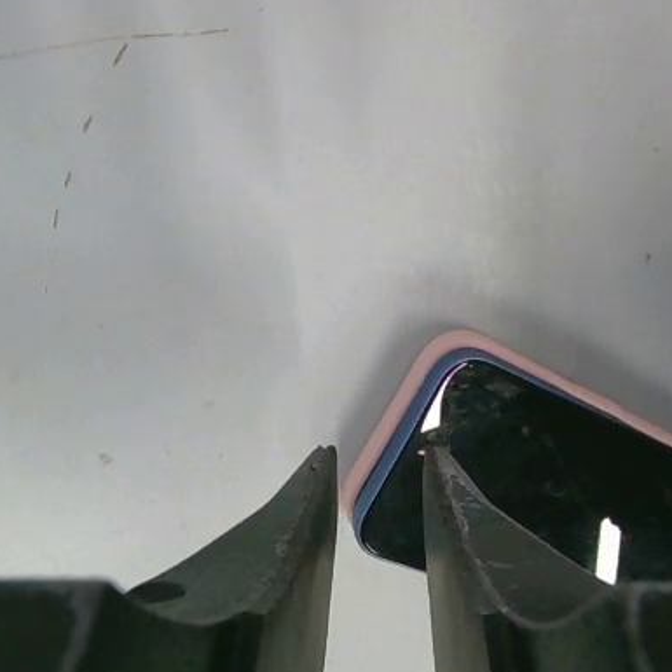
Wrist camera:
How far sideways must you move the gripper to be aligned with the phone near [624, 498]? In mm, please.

80 mm to the right

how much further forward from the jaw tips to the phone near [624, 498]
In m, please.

0.032 m

